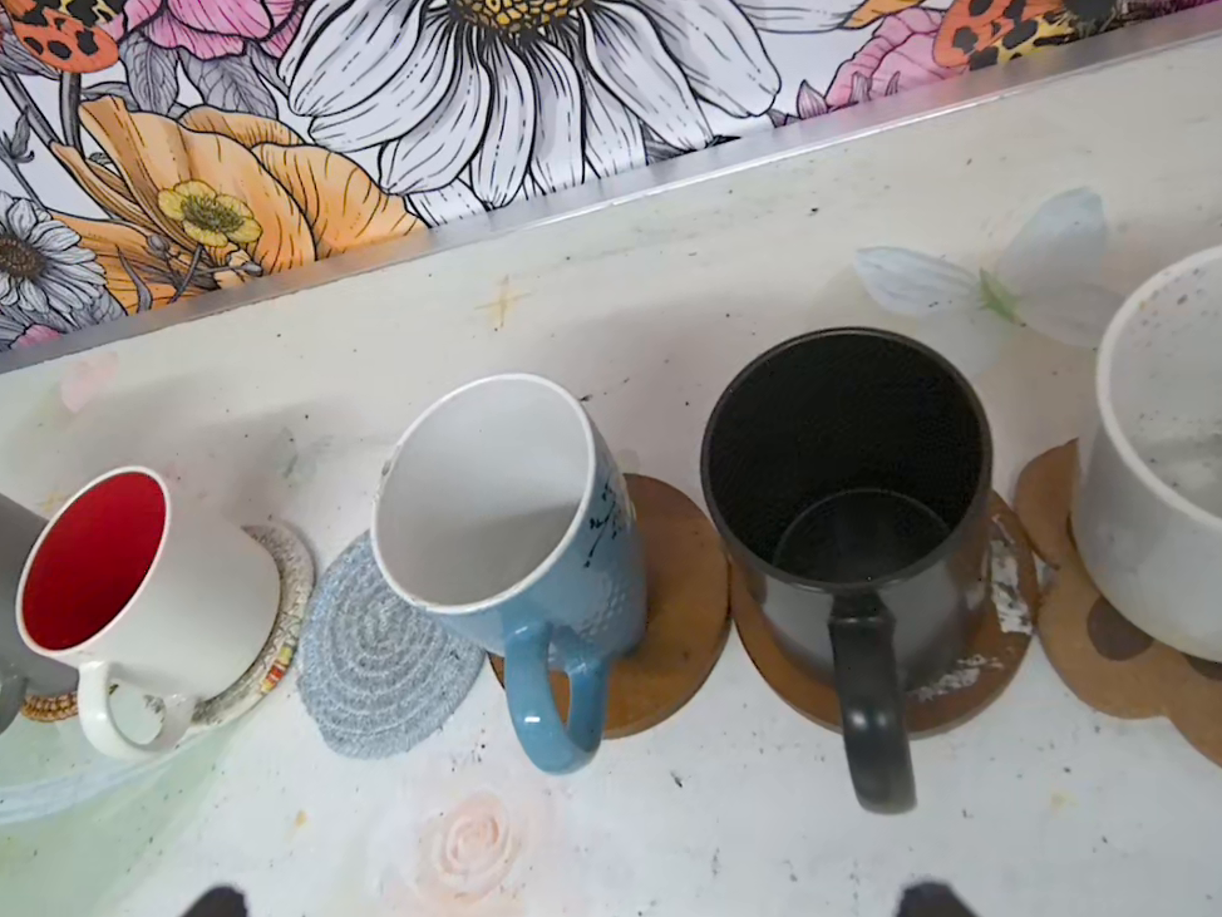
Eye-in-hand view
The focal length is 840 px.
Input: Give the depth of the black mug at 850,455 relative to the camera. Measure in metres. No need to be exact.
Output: Roughly 0.31 meters.
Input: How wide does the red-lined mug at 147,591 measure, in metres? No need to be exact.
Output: Around 0.11 meters across.
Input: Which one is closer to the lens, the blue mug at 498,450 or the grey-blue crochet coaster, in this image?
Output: That's the blue mug.
